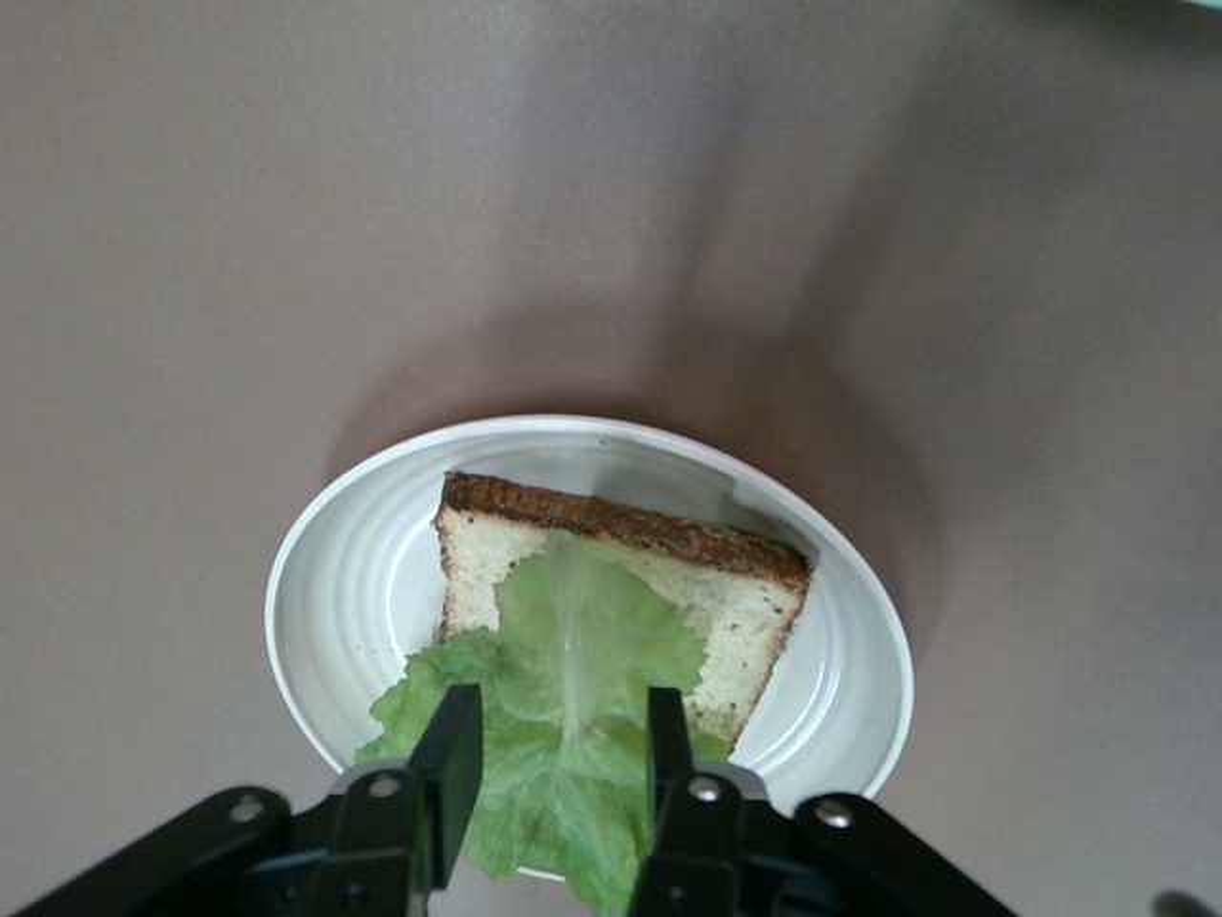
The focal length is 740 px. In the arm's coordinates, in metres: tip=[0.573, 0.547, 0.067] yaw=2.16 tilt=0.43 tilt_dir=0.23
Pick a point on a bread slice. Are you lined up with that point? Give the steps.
Bread slice: pixel (642, 574)
Where the gripper would land: (574, 702)
Error right in the image ≈ 0.010 m
Error up in the image ≈ 0.001 m
Image right, in the arm's axes = (cos(yaw), sin(yaw)) = (cos(2.16), sin(2.16)) = (-0.556, 0.831)
Image up, in the arm's axes = (-sin(yaw), cos(yaw)) = (-0.831, -0.556)
Move = error right × image right + error up × image up = 0.010 × (-0.556, 0.831) + 0.001 × (-0.831, -0.556) = (-0.006, 0.008) m
Target = tip + move = (0.573, 0.547) + (-0.006, 0.008) = (0.567, 0.555) m
Length of the move = √((-0.006)² + 0.008²) = 0.010 m
Lined up (within 0.02 m)? 0.010 < 0.02, so yes
